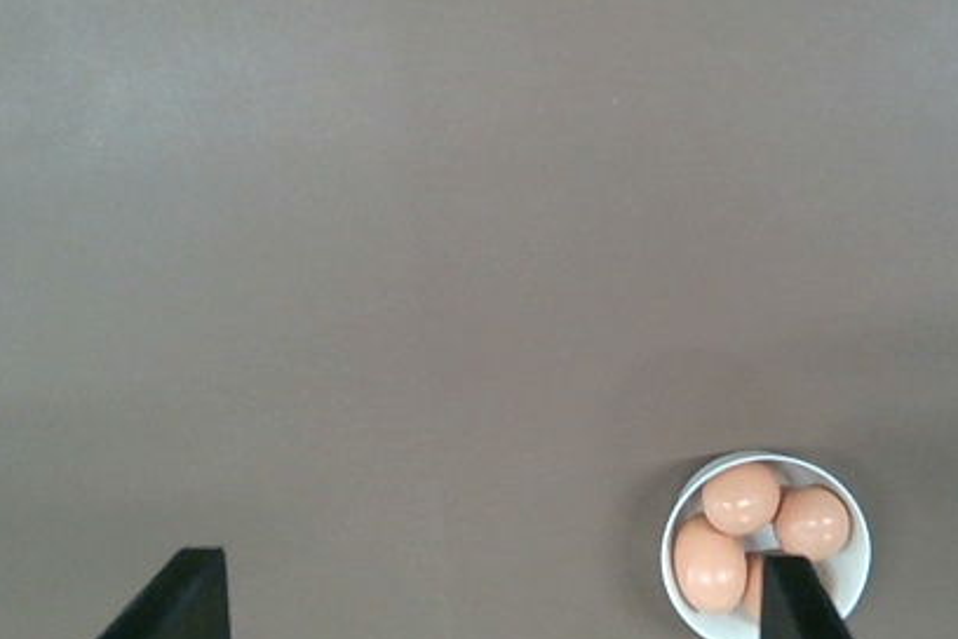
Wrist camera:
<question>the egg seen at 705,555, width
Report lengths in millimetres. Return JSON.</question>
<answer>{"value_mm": 40}</answer>
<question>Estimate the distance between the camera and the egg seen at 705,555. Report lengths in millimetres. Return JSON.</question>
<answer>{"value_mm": 512}</answer>
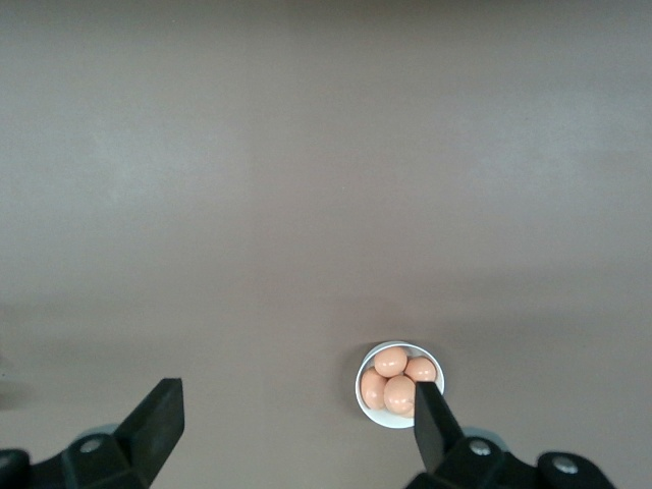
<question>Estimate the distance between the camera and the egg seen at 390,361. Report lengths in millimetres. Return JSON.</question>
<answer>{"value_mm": 513}</answer>
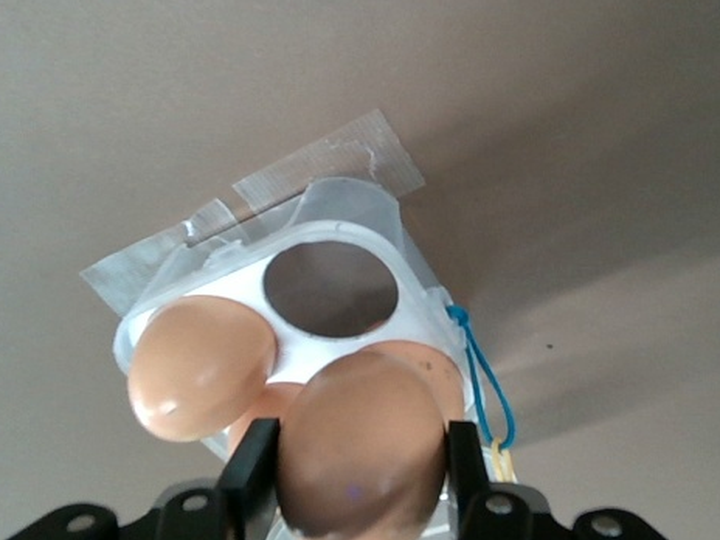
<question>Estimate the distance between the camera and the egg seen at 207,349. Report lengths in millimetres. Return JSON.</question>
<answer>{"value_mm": 174}</answer>
